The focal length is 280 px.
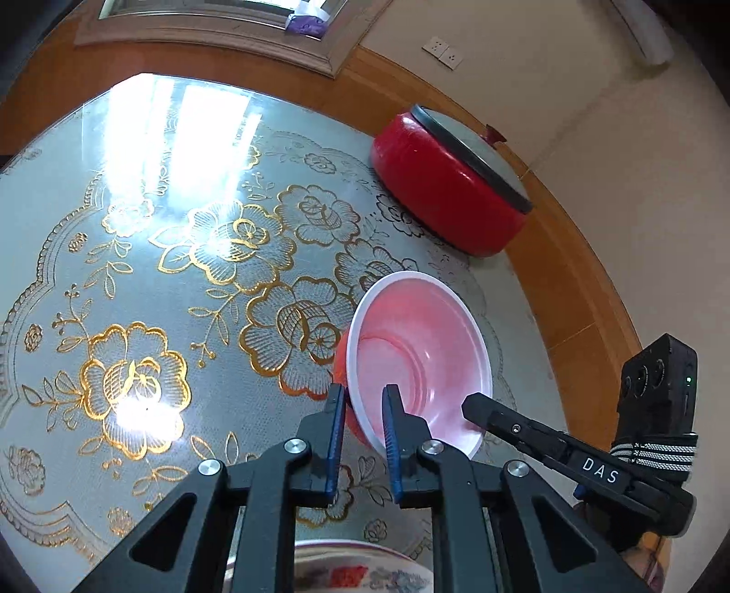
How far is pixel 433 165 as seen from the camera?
36.4cm

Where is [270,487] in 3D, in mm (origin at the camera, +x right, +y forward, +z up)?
(-24, 60, -44)

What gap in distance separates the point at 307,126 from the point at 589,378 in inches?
49.92

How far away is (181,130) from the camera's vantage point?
267mm

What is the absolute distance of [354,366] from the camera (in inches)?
4.69

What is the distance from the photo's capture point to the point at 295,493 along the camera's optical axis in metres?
0.066

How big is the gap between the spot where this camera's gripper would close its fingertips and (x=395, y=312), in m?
0.064

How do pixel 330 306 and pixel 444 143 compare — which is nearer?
pixel 330 306

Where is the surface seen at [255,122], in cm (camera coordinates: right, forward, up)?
(-18.2, 36.3, 33.1)

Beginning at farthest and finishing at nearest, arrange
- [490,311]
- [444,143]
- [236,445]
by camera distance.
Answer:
[490,311] → [444,143] → [236,445]

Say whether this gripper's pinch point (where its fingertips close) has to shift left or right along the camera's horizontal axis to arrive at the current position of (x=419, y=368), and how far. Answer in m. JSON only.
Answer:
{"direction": "right", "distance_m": 0.040}

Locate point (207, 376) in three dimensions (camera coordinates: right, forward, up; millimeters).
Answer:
(-107, 168, -40)

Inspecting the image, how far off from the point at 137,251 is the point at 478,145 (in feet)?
1.592

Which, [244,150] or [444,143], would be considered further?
[444,143]

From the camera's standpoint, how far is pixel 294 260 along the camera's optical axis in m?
0.261

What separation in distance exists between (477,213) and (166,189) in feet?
1.398

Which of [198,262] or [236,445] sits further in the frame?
[198,262]

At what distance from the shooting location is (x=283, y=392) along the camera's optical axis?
19.3 cm

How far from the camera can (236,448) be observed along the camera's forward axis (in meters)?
0.155

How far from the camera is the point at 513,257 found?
4.309ft

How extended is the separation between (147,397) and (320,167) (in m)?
0.377

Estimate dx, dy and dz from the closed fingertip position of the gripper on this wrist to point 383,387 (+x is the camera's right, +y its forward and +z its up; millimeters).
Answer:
(12, 38, -7)

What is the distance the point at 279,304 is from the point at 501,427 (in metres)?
0.190

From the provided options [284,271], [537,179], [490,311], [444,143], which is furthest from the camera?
[537,179]

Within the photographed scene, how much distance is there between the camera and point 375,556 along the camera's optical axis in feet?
0.433

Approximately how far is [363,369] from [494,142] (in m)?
0.487

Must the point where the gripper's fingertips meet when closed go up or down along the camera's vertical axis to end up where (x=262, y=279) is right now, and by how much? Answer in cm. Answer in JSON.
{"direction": "up", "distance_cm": 6.8}
